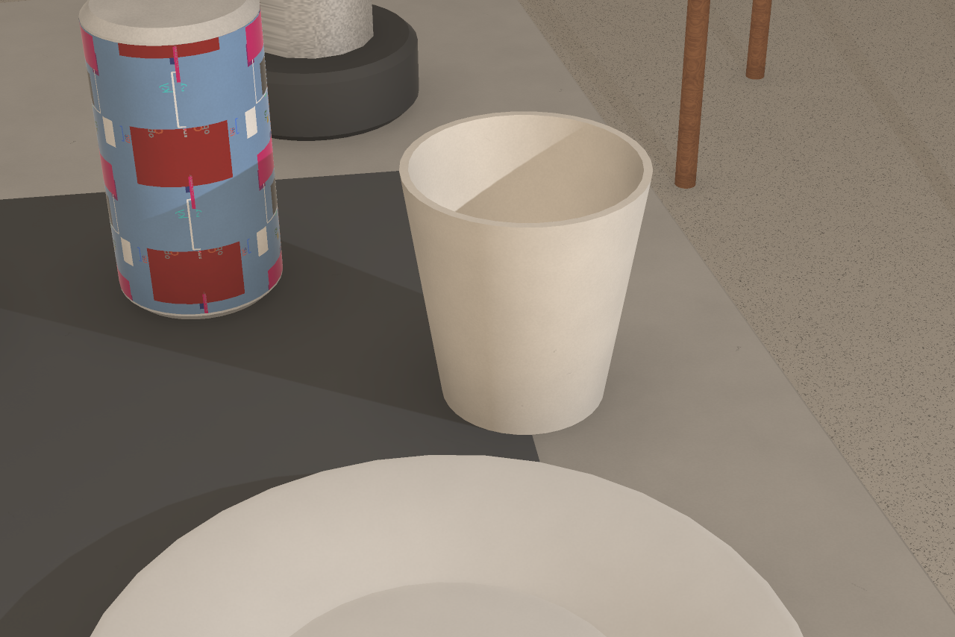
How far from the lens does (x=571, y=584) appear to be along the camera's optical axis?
0.468m

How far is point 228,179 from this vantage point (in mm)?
577

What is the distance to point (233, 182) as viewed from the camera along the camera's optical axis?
57.9cm

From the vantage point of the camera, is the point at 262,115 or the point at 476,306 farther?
the point at 262,115

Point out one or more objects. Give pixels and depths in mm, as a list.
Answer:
- can (185, 151): 564 mm

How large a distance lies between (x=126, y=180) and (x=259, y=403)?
0.099 m

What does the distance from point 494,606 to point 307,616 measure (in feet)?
0.185

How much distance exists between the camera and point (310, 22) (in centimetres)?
72.8

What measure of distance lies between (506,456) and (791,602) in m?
0.113

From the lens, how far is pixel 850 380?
167.1cm

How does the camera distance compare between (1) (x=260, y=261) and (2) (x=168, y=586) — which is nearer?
(2) (x=168, y=586)

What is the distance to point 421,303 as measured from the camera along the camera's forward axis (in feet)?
2.022

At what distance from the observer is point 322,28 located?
2.401ft

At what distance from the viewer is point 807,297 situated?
1815mm

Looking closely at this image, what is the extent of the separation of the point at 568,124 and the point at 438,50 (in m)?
0.300

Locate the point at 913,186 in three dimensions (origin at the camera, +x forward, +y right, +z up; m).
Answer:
(2.048, 0.580, 0.176)

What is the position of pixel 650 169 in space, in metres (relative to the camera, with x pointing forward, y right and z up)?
(0.516, 0.058, 0.050)

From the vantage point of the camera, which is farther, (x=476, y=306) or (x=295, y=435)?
(x=295, y=435)
